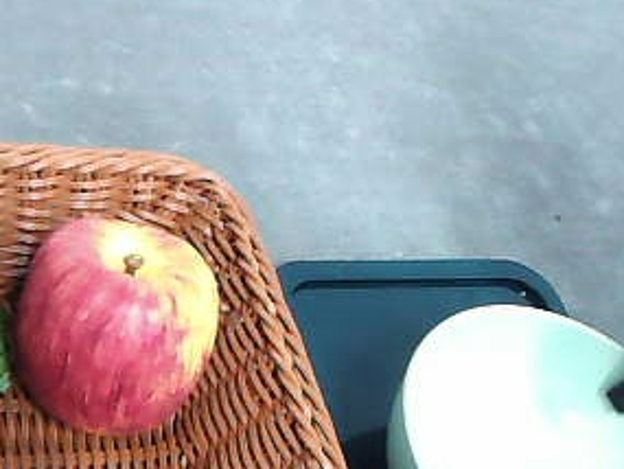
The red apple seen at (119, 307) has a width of 68 mm.
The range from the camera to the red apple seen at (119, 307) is 325 mm.
